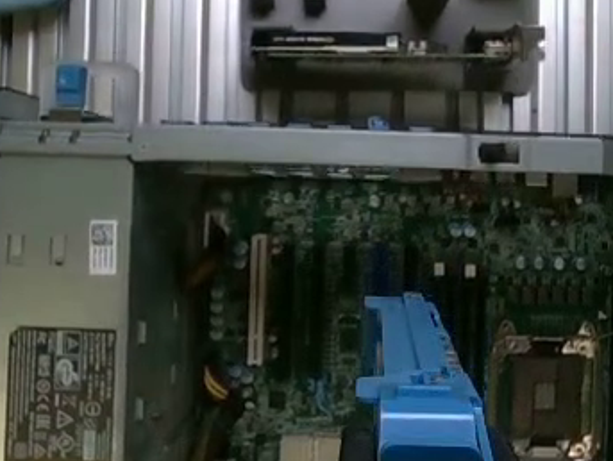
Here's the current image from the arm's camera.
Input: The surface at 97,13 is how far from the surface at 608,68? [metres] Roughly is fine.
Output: Around 0.37 m
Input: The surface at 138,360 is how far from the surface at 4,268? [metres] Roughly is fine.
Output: Around 0.08 m
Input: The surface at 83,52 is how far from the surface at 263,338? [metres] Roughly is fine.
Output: Around 0.24 m
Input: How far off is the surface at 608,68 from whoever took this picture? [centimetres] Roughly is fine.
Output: Around 48 cm
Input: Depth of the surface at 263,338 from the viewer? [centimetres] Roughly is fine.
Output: Around 48 cm
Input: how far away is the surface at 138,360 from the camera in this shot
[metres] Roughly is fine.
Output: Around 0.36 m
